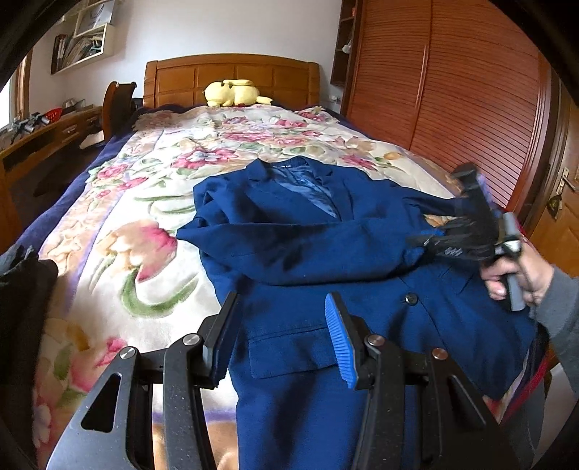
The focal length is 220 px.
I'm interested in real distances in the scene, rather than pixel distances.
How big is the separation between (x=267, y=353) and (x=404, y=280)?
0.20m

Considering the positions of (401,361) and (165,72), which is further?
(165,72)

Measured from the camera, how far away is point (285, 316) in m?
0.21

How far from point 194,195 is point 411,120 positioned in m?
1.18

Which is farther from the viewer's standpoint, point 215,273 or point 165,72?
point 165,72

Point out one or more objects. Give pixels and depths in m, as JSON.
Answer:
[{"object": "floral bedspread", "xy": [152, 224], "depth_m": 0.339}, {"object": "headboard", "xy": [175, 78], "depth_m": 1.171}]

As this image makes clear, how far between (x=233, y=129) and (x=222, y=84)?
591 mm

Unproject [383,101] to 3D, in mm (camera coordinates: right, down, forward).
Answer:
(621, -880, 1085)

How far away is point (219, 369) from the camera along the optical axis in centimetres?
6.9

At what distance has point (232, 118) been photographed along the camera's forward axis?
115.4 cm

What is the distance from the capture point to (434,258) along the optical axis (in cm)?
30.3

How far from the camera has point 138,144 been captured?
0.74 metres

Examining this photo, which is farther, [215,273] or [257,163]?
[257,163]

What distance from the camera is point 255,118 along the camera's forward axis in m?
1.18

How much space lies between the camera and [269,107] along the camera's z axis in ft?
4.21

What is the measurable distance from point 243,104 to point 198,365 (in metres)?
1.57

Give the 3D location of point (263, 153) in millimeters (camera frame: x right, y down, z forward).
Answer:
(-64, -288, 682)

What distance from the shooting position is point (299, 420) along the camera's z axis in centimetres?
12.7
